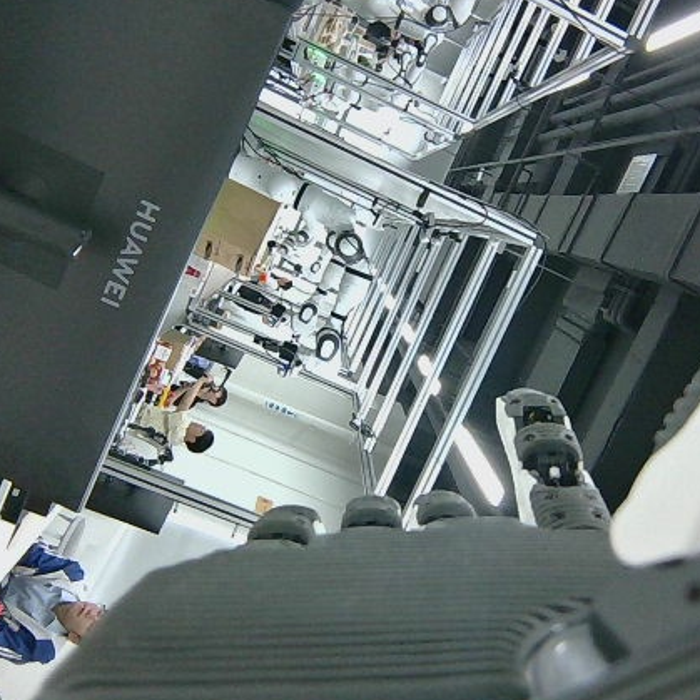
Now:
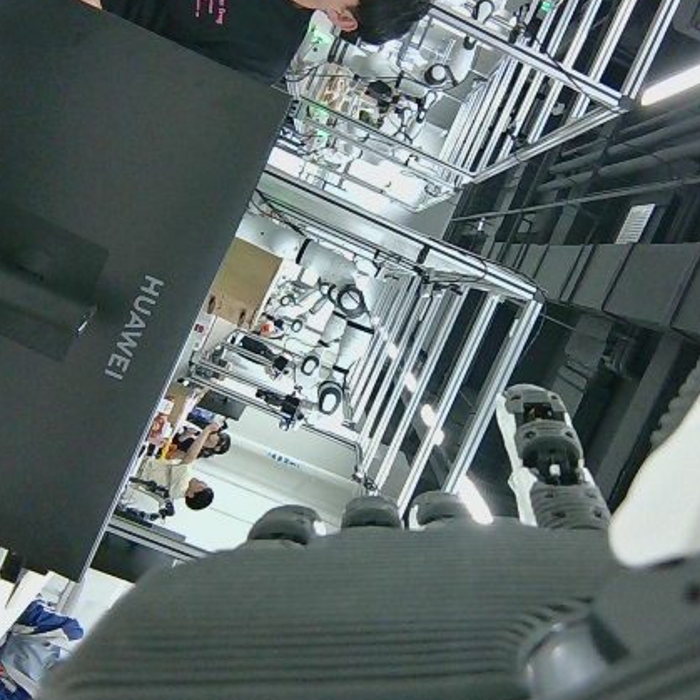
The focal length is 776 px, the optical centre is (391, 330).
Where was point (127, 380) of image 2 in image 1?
[124, 308]
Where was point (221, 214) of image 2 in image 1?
[219, 136]
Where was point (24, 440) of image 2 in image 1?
[20, 368]
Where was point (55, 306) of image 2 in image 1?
[49, 229]
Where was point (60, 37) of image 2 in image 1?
out of view
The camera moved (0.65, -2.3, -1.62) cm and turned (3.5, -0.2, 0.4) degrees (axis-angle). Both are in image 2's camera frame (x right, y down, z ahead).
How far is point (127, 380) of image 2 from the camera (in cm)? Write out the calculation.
In image 1: (124, 308)
Lens distortion: small
Without the rotation = (124, 308) rotated by (-3.5, 0.2, -0.4) degrees = (127, 357)
Parallax in y = 357 - 380 = -23 px
Pixels from centre = 357 - 330 = 27 px
Depth = (focal length * move down - pixels from centre * move ahead) / parallax = (776 * (-2.3) - 27 * (-1.62)) / (-23) = (-1784.8 - (-43.74)) / (-23) = -1741.06 / (-23) = 75.7 cm
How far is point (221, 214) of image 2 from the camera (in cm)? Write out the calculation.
In image 1: (219, 136)
Lens distortion: small
Without the rotation = (219, 136) rotated by (-3.5, 0.2, -0.4) degrees = (223, 187)
Parallax in y = 187 - 214 = -27 px
Pixels from centre = 187 - 330 = -143 px
Depth = (focal length * move down - pixels from centre * move ahead) / parallax = (776 * (-2.3) - (-143) * (-1.62)) / (-27) = (-1784.8 - 231.66) / (-27) = -2016.46 / (-27) = 74.7 cm
